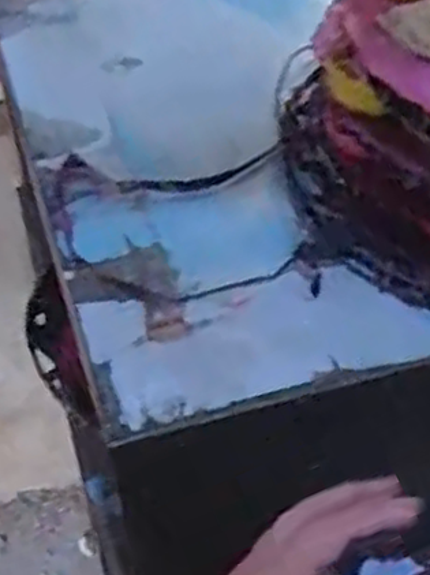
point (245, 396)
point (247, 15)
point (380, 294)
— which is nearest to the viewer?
point (245, 396)

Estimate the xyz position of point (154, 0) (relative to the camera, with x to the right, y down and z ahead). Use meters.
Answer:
(-0.058, -0.268, 0.847)

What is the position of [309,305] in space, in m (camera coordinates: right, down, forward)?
(0.059, 0.012, 0.549)

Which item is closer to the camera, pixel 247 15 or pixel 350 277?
pixel 350 277

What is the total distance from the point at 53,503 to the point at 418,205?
3.947 feet

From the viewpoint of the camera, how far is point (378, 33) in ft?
1.944

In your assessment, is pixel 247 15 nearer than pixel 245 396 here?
No

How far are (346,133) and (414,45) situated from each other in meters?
0.066

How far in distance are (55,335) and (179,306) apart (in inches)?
13.12

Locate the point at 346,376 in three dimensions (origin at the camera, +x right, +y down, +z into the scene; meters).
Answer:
(0.077, 0.053, 0.515)

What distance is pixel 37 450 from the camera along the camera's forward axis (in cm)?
149.7

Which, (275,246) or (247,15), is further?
(247,15)

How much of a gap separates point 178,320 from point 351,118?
6.53 inches

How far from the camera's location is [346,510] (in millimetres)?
401

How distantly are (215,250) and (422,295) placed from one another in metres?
0.137

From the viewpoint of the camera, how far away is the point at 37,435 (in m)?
1.462

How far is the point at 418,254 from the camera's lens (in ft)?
1.785

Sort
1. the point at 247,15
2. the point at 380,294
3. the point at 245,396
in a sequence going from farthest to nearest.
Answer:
the point at 247,15 → the point at 380,294 → the point at 245,396

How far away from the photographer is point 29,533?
1540 millimetres

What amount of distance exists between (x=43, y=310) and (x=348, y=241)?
41.8cm

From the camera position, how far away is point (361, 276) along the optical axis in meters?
0.561

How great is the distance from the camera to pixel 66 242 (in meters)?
0.591

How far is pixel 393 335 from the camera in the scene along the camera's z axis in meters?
0.530
